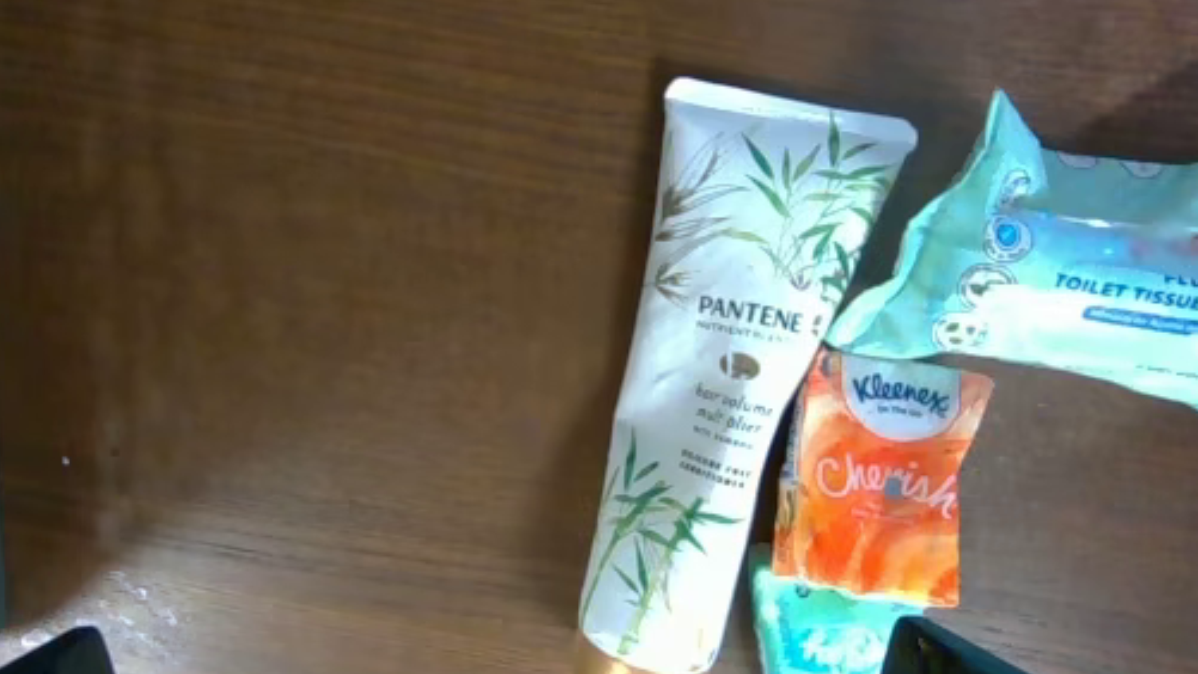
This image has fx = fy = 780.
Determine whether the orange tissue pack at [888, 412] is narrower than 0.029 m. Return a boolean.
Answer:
false
